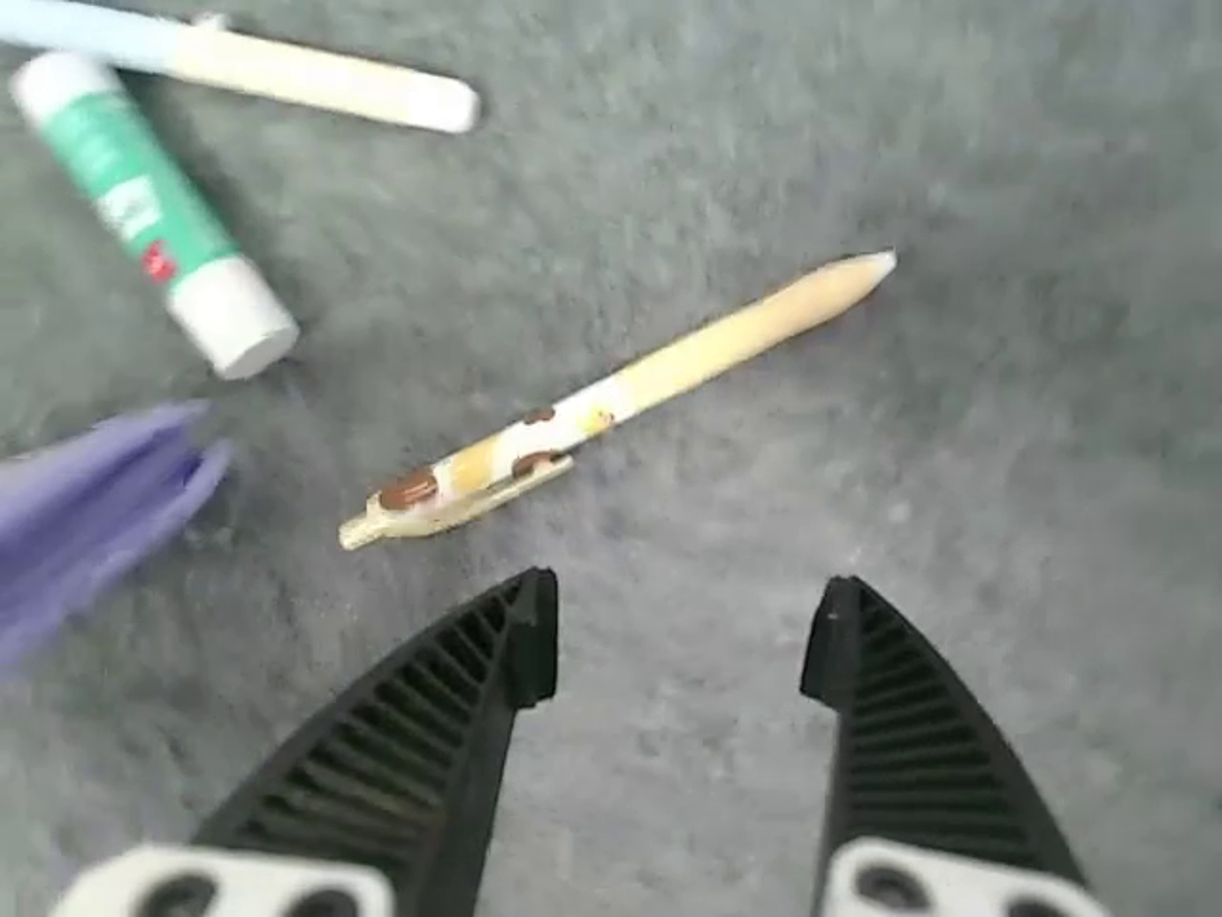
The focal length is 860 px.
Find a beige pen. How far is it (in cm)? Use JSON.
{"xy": [611, 394], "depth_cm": 20.0}
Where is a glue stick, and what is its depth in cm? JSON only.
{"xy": [153, 211], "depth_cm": 20.3}
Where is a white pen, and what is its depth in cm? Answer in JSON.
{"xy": [251, 58], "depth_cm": 20.6}
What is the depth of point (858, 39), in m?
0.20
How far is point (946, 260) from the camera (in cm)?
19.6
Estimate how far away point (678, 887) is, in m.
0.21
